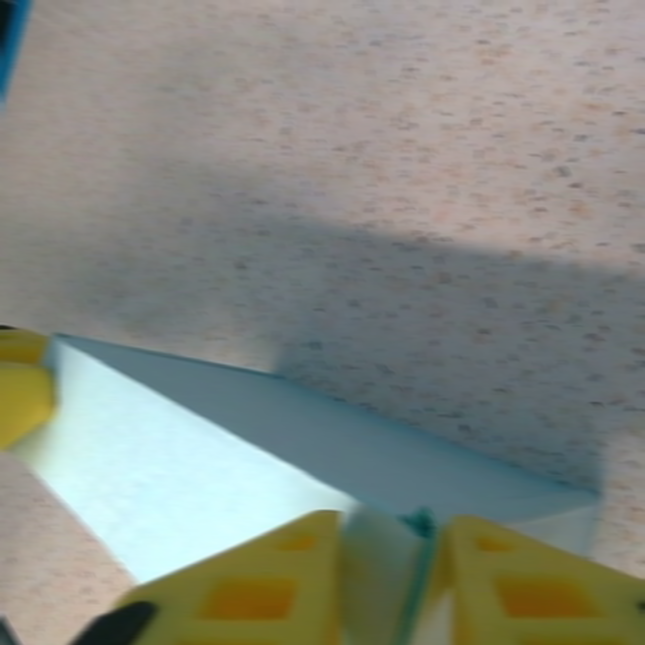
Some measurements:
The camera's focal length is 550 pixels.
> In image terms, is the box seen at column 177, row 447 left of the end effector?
Yes
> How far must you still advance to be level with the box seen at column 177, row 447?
35 millimeters
